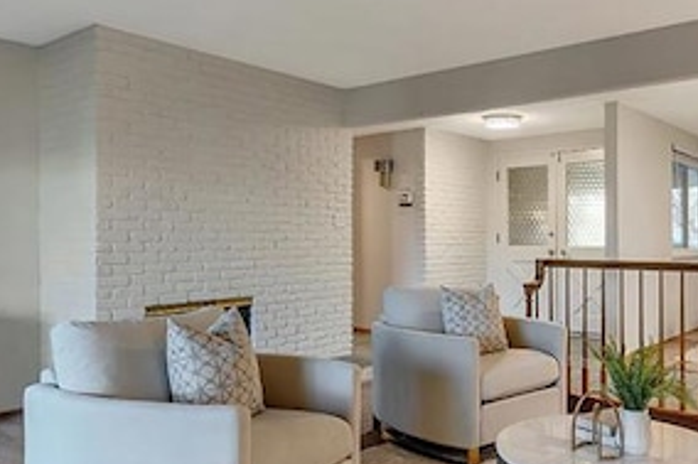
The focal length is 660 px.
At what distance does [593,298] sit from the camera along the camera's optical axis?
634 centimetres

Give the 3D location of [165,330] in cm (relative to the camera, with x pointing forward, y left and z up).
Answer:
(253, 65, -36)

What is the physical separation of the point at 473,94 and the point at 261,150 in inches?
62.4

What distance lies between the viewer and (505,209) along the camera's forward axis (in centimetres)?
733

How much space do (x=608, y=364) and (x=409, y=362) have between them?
51.1 inches

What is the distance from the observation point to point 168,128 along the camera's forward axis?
173 inches

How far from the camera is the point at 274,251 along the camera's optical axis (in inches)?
197

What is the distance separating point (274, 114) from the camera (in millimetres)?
5012

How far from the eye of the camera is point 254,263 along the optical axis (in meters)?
4.88

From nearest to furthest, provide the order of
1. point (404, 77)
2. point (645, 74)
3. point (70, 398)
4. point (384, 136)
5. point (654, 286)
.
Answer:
point (70, 398), point (645, 74), point (404, 77), point (654, 286), point (384, 136)

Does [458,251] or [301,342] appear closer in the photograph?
[301,342]

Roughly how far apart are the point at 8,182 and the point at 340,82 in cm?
241

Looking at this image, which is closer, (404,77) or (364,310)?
(404,77)

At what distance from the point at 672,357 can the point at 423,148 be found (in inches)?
122

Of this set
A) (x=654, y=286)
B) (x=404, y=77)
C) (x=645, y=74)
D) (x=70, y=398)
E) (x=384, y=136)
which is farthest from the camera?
(x=384, y=136)

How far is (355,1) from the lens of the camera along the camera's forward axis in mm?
3510

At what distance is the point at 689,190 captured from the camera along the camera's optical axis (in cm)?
703

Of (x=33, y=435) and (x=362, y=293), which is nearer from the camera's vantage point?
(x=33, y=435)

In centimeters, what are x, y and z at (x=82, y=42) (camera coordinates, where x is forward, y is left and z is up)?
(419, 156, 113)

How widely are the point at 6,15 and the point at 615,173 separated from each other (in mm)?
4341

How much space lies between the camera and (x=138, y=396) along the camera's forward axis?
2.31m

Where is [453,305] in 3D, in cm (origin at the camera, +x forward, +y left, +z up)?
(355, -59, -40)

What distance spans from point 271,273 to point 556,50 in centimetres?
255
